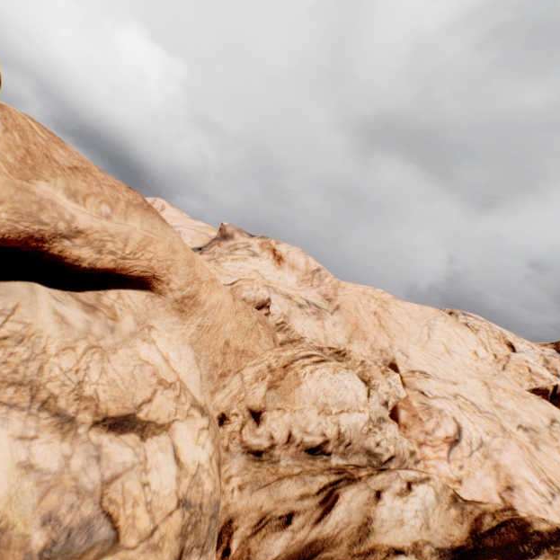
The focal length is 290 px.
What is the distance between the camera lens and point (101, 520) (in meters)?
4.95

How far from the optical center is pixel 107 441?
556cm

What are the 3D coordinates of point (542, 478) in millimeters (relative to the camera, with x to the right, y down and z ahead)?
(12064, 9145, 13155)

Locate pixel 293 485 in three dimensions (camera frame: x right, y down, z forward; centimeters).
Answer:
(37, 555, 772)

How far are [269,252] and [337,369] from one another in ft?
81.7

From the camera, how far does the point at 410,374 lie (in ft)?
59.0

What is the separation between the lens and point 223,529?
7342 mm

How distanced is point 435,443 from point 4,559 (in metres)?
15.9

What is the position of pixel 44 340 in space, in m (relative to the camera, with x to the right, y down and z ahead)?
(-5.24, 1.35, 6.42)

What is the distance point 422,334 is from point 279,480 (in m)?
17.7

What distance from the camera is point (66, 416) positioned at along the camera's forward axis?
5.44m

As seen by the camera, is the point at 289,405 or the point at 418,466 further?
the point at 418,466

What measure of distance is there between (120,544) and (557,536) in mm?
7848

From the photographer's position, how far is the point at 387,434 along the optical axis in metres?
9.84

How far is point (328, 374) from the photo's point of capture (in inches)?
383

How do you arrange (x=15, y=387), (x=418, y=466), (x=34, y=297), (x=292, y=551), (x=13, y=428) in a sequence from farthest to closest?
(x=418, y=466)
(x=34, y=297)
(x=292, y=551)
(x=15, y=387)
(x=13, y=428)

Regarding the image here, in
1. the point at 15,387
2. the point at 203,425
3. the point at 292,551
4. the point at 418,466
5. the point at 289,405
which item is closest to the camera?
the point at 15,387

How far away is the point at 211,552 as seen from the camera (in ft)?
22.2

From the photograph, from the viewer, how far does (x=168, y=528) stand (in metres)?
5.72

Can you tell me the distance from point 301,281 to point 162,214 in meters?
27.4

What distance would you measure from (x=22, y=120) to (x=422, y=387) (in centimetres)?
2049

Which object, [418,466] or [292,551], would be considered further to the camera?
[418,466]
